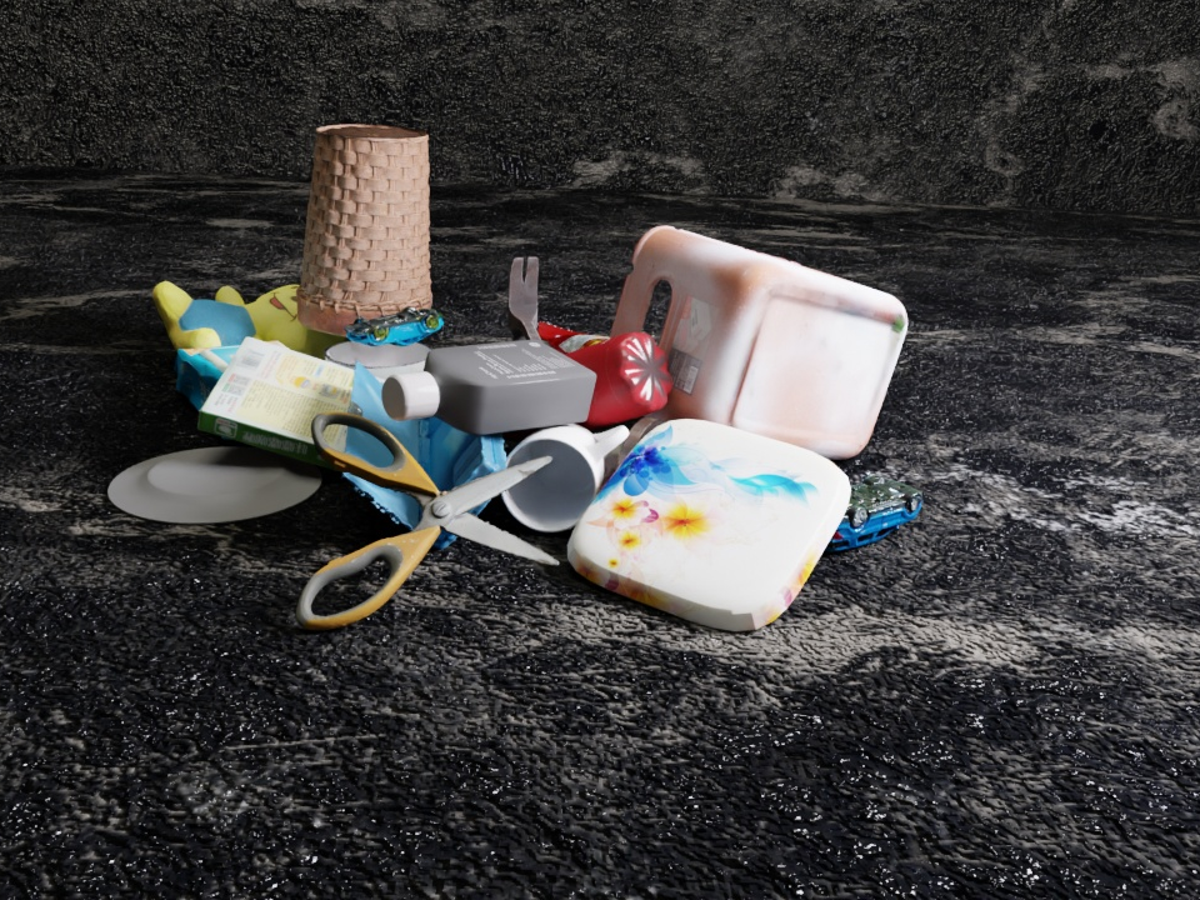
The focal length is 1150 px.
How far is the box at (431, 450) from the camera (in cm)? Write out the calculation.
Endpoints: (351, 390), (504, 468)
Actual size ≈ 14.7 cm
Size in the image = sqrt((504 - 351)^2 + (468 - 390)^2) = 172 px
Depth = focal length * actual size / size in the image = 1150 * 14.7 / 172 = 98.3 cm
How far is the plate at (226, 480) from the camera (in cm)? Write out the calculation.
Endpoints: (107, 492), (320, 478)
Actual size ≈ 18.9 cm
Size in the image = sqrt((320 - 107)^2 + (492 - 478)^2) = 213 px
Depth = focal length * actual size / size in the image = 1150 * 18.9 / 213 = 102.0 cm
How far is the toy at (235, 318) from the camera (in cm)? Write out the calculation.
Endpoints: (165, 328), (342, 338)
Actual size ≈ 20.7 cm
Size in the image = sqrt((342 - 165)^2 + (338 - 328)^2) = 177 px
Depth = focal length * actual size / size in the image = 1150 * 20.7 / 177 = 134.5 cm
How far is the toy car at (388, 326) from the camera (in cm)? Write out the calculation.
Endpoints: (346, 339), (442, 317)
Actual size ≈ 10.4 cm
Size in the image = sqrt((442 - 346)^2 + (339 - 317)^2) = 98 px
Depth = focal length * actual size / size in the image = 1150 * 10.4 / 98 = 122.0 cm
